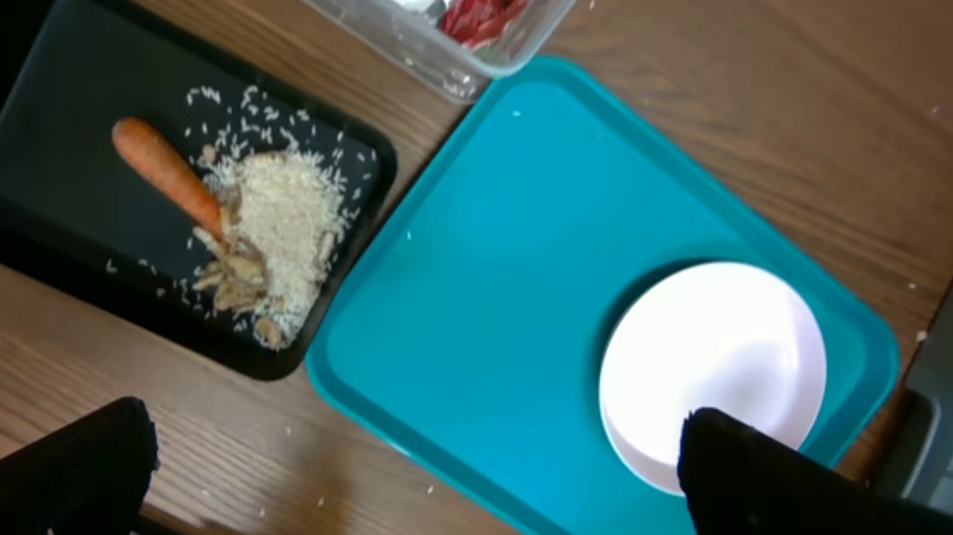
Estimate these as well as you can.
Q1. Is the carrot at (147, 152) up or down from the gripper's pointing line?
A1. Down.

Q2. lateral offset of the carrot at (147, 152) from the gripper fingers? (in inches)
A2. Left: 6.9 inches.

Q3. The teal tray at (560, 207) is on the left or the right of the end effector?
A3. Right.

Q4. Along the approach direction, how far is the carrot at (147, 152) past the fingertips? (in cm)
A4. ~27.2 centimetres.

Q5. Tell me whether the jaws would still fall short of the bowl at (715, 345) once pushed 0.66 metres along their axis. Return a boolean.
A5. False

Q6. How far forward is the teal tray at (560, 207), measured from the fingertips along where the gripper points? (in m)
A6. ~0.311 metres.

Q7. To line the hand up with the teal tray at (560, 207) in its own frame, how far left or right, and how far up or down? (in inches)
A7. Right: 4.1 inches; down: 3.7 inches.

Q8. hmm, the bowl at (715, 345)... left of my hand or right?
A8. Right.

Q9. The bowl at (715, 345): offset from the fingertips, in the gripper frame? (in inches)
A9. Right: 9.2 inches; down: 7.8 inches; forward: 11.1 inches.

